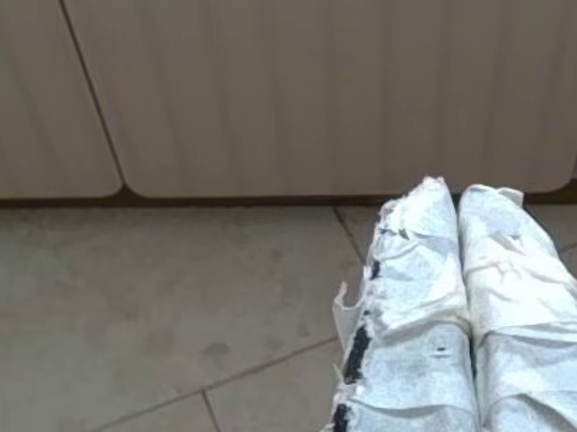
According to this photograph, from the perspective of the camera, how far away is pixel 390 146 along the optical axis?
2.791ft

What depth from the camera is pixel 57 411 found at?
846 millimetres

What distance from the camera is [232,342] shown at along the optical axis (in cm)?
87.4

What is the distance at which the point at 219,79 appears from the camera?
794 millimetres

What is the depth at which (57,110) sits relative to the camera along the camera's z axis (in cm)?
83.3

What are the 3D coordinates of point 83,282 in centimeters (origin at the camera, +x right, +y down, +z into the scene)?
(-19.8, 6.7, 93.3)

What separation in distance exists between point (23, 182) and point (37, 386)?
0.196m

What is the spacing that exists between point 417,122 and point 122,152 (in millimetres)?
270

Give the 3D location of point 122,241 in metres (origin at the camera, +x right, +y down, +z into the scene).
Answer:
(-0.164, 0.027, 0.959)

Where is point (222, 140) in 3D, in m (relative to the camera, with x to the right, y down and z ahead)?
(-0.057, -0.066, 0.857)

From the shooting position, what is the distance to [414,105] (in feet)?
2.653

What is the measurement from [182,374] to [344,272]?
0.596 ft

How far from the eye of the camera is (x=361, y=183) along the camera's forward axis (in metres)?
0.898

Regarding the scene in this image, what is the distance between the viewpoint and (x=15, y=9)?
0.745 m

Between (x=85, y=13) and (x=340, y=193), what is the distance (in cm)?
33.2

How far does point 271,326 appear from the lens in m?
0.881
